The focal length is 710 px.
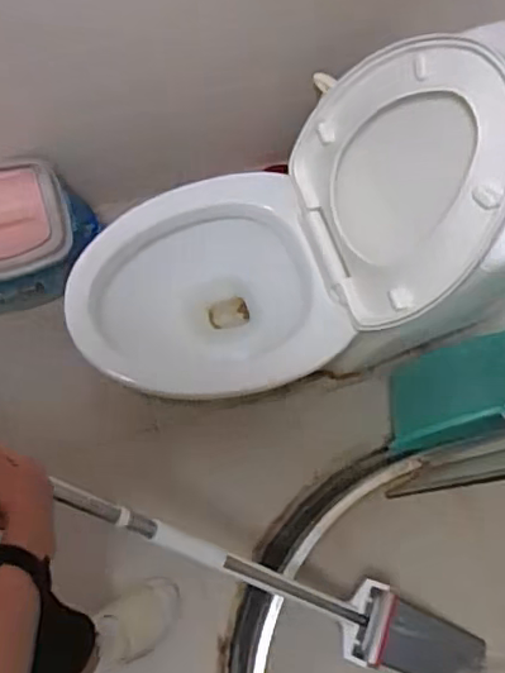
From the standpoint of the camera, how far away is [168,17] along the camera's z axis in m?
1.15

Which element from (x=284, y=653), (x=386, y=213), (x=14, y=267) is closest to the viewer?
(x=386, y=213)

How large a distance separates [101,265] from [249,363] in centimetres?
30.5

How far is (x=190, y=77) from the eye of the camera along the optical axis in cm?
129.4

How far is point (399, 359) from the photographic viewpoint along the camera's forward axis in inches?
60.04

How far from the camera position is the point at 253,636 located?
139.8 centimetres

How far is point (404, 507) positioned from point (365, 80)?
83.0cm

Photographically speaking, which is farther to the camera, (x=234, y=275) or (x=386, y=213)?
(x=234, y=275)

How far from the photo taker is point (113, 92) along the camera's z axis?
4.280 feet

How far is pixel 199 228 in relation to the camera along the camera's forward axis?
1.43 metres

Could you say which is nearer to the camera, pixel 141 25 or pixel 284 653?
pixel 141 25

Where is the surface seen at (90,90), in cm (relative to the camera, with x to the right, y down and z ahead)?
(-30.2, -45.9, 129.4)

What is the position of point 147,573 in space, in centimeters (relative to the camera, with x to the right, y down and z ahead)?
(-20.8, 46.9, 139.0)

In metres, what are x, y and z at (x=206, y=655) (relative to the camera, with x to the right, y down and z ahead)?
(-0.091, 0.630, 1.394)

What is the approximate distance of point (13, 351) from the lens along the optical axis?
1.50m

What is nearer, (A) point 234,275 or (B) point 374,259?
(B) point 374,259

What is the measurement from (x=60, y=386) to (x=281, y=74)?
780mm

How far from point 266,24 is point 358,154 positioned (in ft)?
0.97

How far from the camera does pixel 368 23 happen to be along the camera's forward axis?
119.0 centimetres

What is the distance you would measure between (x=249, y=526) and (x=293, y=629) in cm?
21.2

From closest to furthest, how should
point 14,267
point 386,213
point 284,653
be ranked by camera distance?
point 386,213, point 14,267, point 284,653

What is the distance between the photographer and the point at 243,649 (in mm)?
1394

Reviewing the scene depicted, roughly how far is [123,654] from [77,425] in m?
0.46
